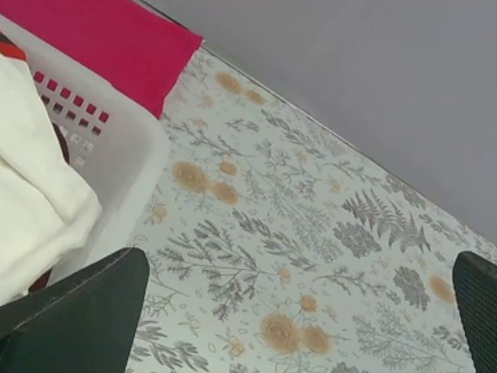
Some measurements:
Would the basket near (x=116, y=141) remain out ahead of the end effector after it moves 46 cm forward?

No.

Left or right of the claw is the basket? Answer in a sentence.

To reach the basket, the hand has to go left.

